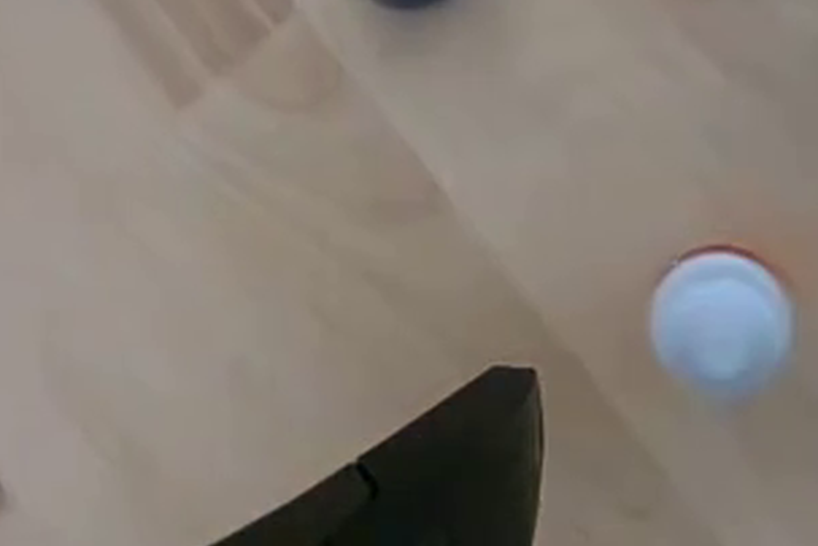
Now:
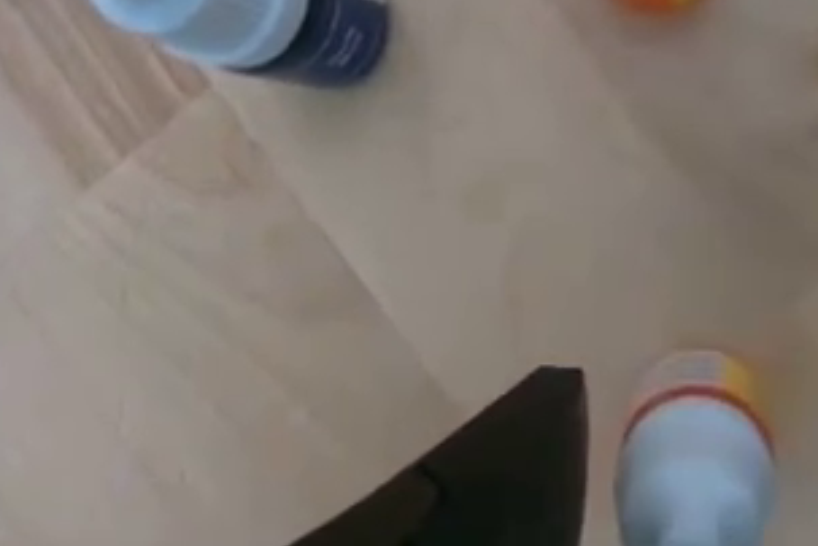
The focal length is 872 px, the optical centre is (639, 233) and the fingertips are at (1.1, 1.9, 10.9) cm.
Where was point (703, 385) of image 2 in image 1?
[739, 248]
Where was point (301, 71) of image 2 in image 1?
out of view
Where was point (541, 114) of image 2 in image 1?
[600, 28]
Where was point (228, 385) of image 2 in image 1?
[315, 289]
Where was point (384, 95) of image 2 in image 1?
[459, 15]
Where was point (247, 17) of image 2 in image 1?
out of view
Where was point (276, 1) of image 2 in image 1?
out of view
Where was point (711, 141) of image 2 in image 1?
[752, 50]
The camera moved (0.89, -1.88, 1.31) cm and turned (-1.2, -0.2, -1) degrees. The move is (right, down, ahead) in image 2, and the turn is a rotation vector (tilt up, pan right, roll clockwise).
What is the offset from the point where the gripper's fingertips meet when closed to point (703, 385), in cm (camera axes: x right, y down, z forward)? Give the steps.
Match in image 1: (739, 248)
Lens distortion: small
Without the rotation = (739, 248) rotated by (1.2, 0.2, 1) degrees = (742, 232)
Parallax in y = 232 − 385 = -153 px
Pixels from centre = 232 − 233 = -1 px
Depth = (focal length × move down − pixels from centre × move ahead) ÷ parallax = (872 × (-1.88) − (-1) × 1.31) ÷ (-153) = (-1639.36 − (-1.31)) ÷ (-153) = -1638.05 ÷ (-153) = 10.7 cm
Right of the camera = (x − centre x) × depth ÷ focal length = (703 − 639) × 10.7 ÷ 872 = 0.8 cm
Down from the camera = (y − centre y) × depth ÷ focal length = (385 − 233) × 10.7 ÷ 872 = 1.9 cm
Offset = (right, down, depth) − fingertips = (0.8, 1.9, 10.7) − (1.1, 1.9, 10.9) = (-0.3, 0.0, -0.2) cm
If I closed now, would that point be between the fingertips? yes
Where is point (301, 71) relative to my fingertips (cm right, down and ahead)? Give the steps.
Match in image 1: out of view, so can't triangulate
Depth by eye ≈ 11.1 cm
Right of the camera = (x − centre x) × depth ÷ focal length = (301 − 639) × 11.1 ÷ 872 = -4.3 cm
Down from the camera = (y − centre y) × depth ÷ focal length = (71 − 233) × 11.1 ÷ 872 = -2.1 cm
Offset = (right, down, depth) − fingertips = (-4.3, -2.1, 11.1) − (1.1, 1.9, 10.9) = (-5.4, -4.0, 0.2) cm
If I closed now, would that point be between the fingertips? no
